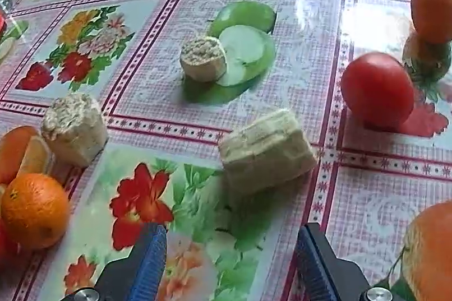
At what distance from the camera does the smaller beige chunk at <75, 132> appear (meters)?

0.155 m.

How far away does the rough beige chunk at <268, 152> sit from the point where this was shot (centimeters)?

12.6 cm.

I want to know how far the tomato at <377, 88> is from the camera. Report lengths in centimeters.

13.0 cm.

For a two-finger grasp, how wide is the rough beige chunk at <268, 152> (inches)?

1.3 in.

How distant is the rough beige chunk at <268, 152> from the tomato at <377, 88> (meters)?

0.053 m.

